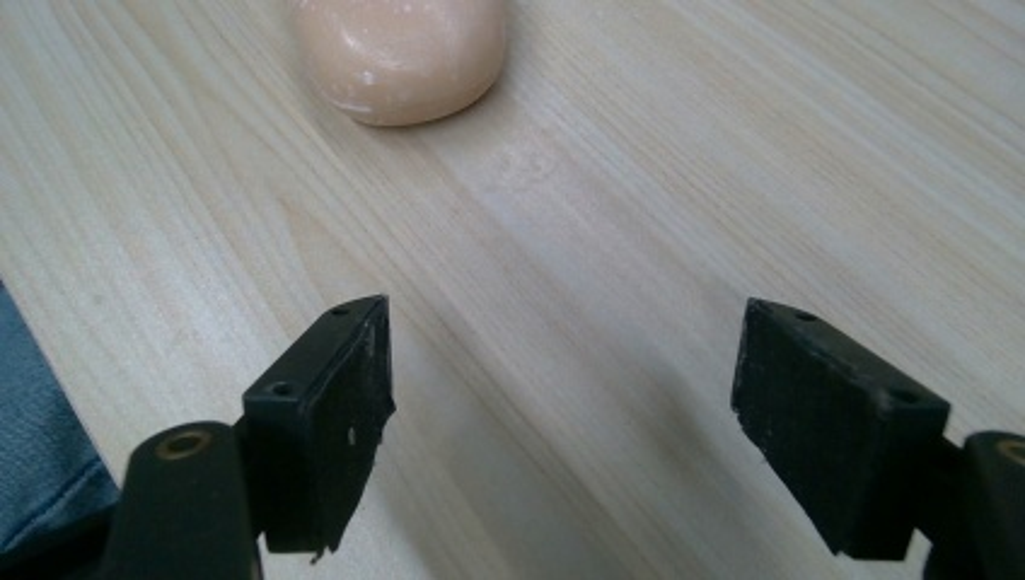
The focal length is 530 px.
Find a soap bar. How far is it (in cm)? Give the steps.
Pixel: (404, 54)
Endpoints: (308, 62), (501, 62)
Apparent size = 501 - 308 = 193 px
Physical size ≈ 4.9 cm
Depth = focal length × physical size / apparent size = 530 × 4.9 / 193 = 13.5 cm
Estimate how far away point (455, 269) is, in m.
0.133
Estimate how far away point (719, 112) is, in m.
0.144
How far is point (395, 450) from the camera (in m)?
0.120
